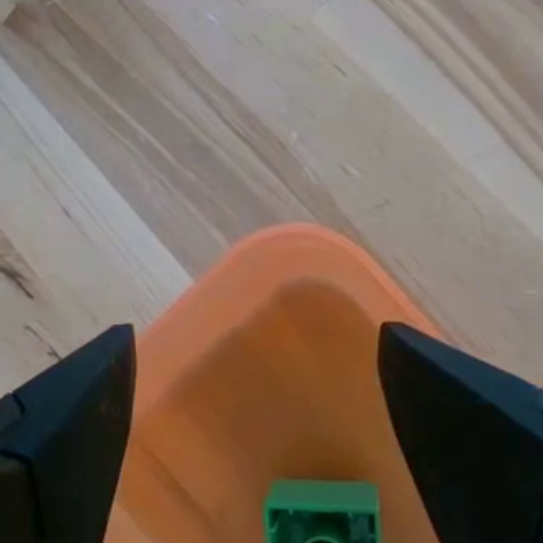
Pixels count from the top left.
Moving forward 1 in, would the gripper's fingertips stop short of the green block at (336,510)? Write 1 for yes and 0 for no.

0

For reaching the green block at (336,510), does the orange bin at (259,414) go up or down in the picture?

down

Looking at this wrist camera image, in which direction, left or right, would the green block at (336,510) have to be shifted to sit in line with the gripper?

left

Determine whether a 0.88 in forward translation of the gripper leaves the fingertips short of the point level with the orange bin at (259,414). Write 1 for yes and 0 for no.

1

